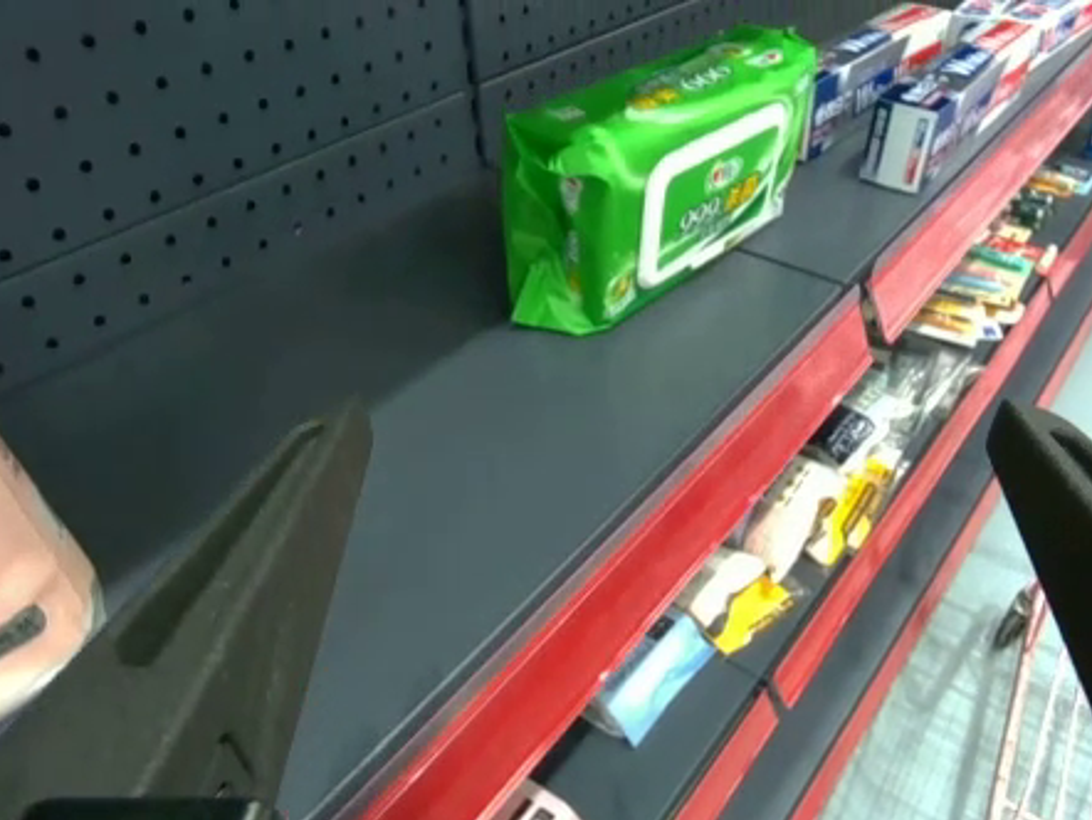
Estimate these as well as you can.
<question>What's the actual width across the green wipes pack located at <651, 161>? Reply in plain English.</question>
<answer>About 0.106 m across.</answer>
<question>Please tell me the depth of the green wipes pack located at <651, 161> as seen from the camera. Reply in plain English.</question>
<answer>I'd say 0.383 m.</answer>
